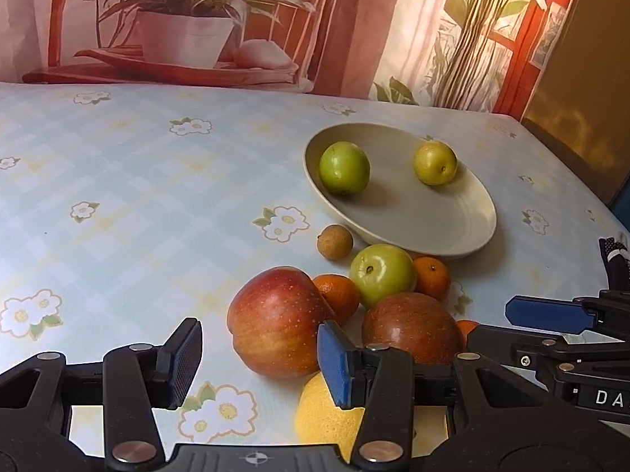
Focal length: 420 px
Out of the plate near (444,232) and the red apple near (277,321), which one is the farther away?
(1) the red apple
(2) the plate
2
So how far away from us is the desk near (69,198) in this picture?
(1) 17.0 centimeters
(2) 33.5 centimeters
2
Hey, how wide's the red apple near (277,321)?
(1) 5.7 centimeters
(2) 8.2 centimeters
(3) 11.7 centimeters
1
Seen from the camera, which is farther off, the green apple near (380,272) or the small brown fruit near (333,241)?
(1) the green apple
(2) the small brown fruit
2
